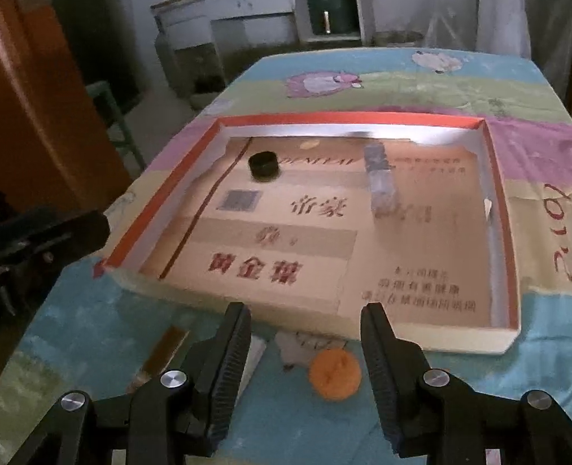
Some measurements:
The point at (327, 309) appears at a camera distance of 229 mm.
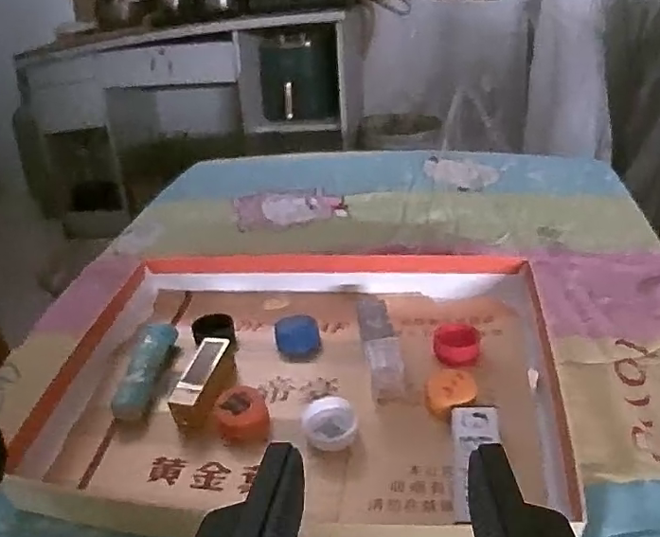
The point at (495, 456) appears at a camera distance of 108 mm.
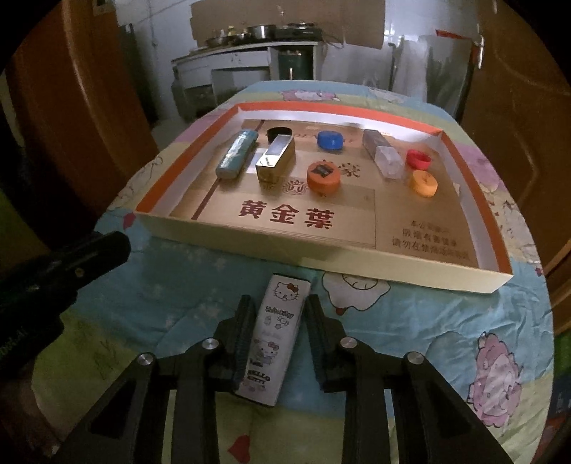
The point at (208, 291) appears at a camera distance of 141 mm.
